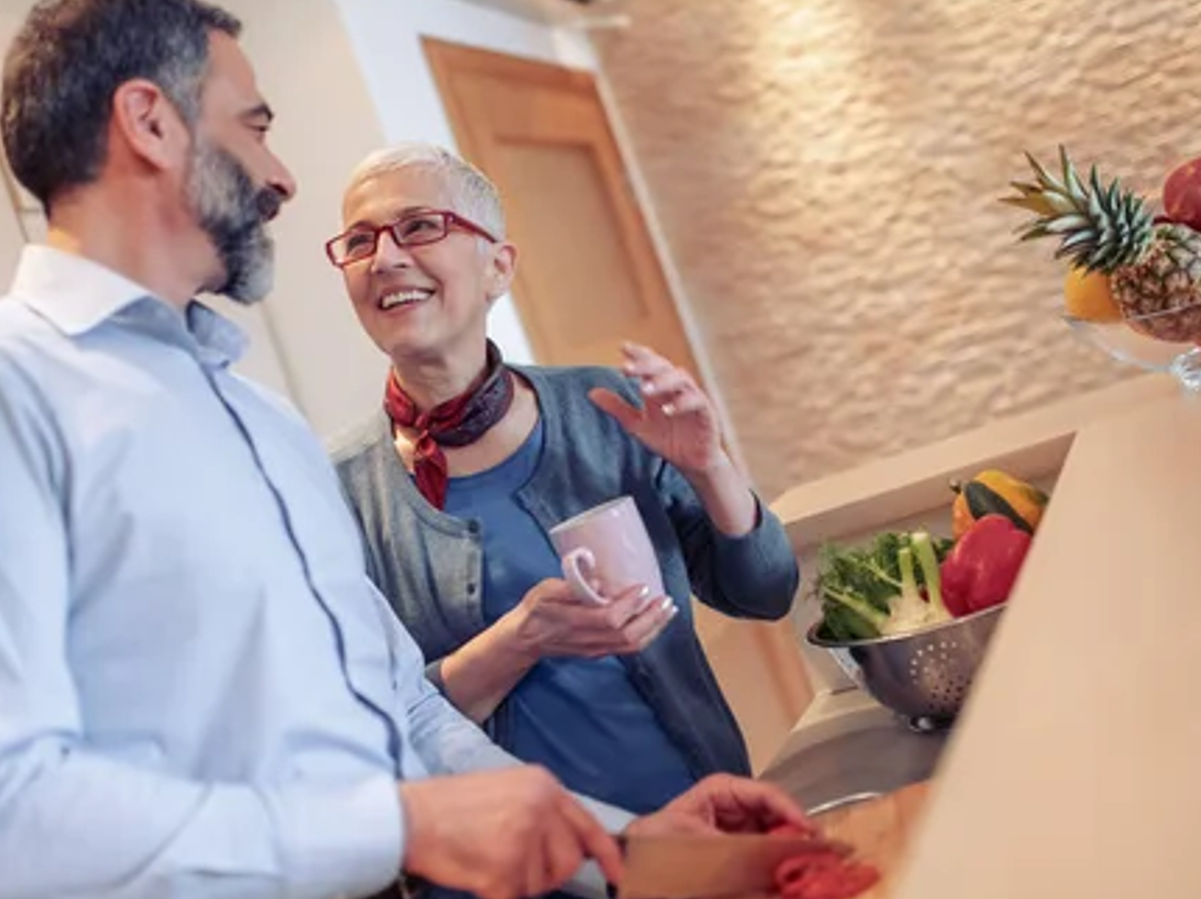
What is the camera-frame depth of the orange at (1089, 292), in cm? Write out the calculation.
Edges: (1064, 302), (1117, 302)
Actual size across the line of sight ≈ 5.7 cm
Size in pixels = 1117 − 1064 = 53 px
Focal length ≈ 1540 px
Depth = focal length × actual size ÷ size in pixels = 1540 × 5.7 ÷ 53 = 165.6 cm
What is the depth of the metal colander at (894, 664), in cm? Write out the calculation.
Edges: (806, 637), (1001, 618)
Actual size across the line of sight ≈ 17.1 cm
Size in pixels = √((1001 − 806)² + (637 − 618)²) = 196 px
Depth = focal length × actual size ÷ size in pixels = 1540 × 17.1 ÷ 196 = 134.4 cm
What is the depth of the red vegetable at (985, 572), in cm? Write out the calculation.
Edges: (1003, 516), (957, 616)
Actual size across the line of sight ≈ 9.5 cm
Size in pixels = √((1003 − 957)² + (616 − 516)²) = 110 px
Depth = focal length × actual size ÷ size in pixels = 1540 × 9.5 ÷ 110 = 133.0 cm
